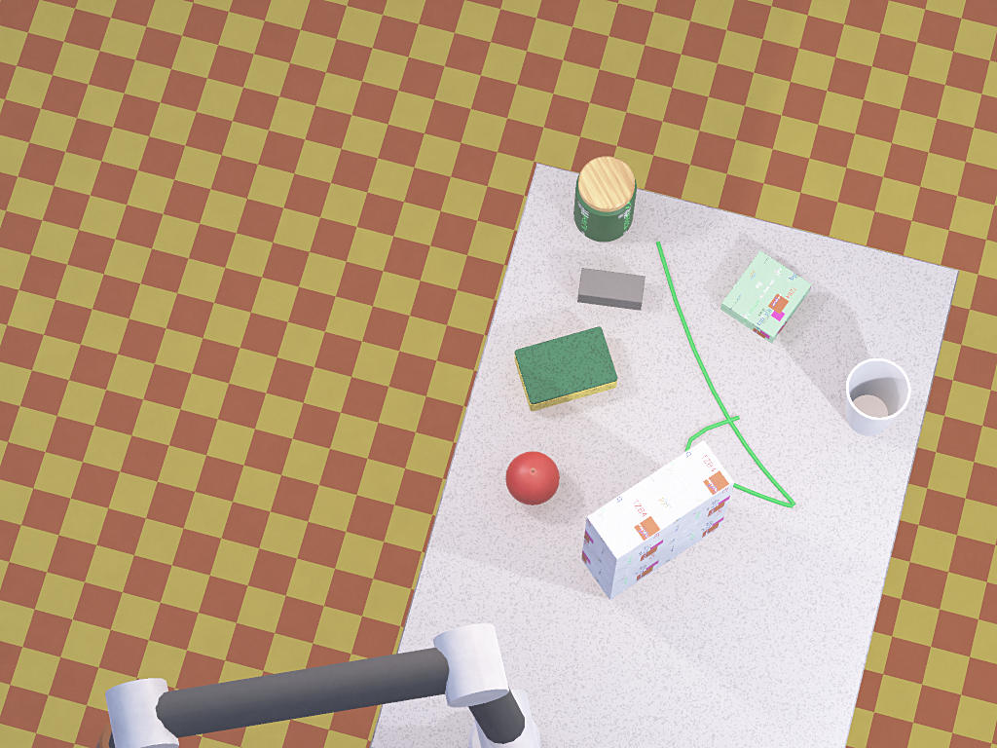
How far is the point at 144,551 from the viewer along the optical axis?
4.435m

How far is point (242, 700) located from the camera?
3.185 metres

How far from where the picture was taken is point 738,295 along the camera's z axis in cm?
381.8

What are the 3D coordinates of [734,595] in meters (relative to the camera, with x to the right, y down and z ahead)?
(0.287, 0.269, 3.730)

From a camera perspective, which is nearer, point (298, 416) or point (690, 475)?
point (690, 475)

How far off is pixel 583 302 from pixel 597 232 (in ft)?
0.293

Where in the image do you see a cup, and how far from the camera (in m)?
[875, 395], 3.801 m

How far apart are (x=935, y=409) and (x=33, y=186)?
138.4 centimetres

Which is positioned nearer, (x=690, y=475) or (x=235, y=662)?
(x=690, y=475)

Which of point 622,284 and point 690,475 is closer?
point 690,475

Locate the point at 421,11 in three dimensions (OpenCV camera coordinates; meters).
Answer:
(-0.119, -0.555, 4.695)

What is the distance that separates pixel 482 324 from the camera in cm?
454.3

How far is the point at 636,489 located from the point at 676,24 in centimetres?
131.9

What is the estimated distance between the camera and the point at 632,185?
376.3 cm

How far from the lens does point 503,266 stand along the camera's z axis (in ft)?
14.995

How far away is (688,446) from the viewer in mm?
3781

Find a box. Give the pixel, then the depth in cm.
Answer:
[765,296], 381.8 cm

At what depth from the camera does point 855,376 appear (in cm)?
372.6

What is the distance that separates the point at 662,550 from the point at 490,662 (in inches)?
21.25
